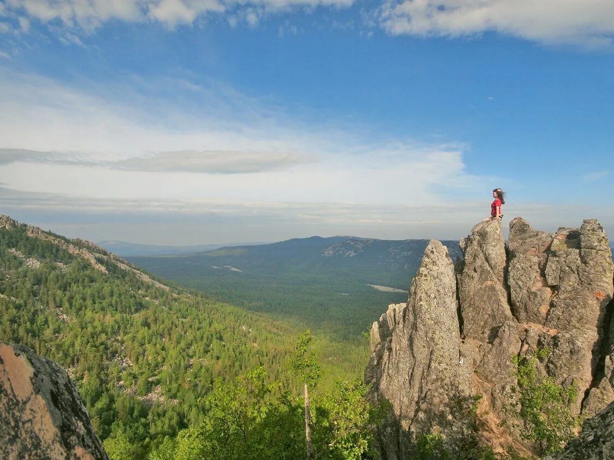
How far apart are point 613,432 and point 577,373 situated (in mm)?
21409

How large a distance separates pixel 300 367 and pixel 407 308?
13457 mm

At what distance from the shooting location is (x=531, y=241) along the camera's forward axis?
93.7 ft

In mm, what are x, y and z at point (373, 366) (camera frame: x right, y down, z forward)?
(7141, 14687, 35509)

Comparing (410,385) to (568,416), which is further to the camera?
(410,385)

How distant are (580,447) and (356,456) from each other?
75.3 feet

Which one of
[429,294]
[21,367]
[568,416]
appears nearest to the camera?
[21,367]

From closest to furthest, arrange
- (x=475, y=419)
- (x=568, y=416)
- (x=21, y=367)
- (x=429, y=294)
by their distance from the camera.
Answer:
1. (x=21, y=367)
2. (x=568, y=416)
3. (x=475, y=419)
4. (x=429, y=294)

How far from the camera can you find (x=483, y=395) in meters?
24.6

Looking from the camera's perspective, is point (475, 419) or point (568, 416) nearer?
point (568, 416)

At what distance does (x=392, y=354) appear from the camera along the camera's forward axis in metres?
29.5

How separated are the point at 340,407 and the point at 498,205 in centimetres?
2317

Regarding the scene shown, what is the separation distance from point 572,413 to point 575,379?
86.0 inches

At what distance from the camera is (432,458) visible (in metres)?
22.1

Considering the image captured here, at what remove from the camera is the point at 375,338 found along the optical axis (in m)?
39.7

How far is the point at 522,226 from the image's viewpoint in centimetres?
3035

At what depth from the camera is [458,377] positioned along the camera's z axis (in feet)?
82.5

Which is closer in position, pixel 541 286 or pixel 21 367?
pixel 21 367

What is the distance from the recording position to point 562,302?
24.2 m

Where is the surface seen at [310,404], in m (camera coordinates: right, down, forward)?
(0.35, 14.18, 27.02)

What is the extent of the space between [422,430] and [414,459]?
209cm

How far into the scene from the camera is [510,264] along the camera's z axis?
91.2 feet

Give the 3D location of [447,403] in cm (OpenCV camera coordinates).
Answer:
(1046, 1293, 2429)
